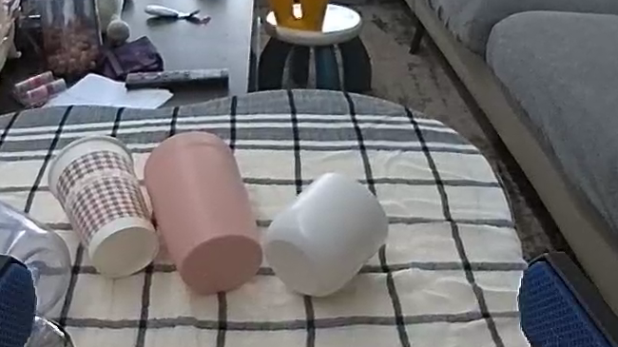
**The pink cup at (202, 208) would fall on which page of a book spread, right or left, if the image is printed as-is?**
Left.

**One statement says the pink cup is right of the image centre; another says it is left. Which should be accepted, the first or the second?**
The second.

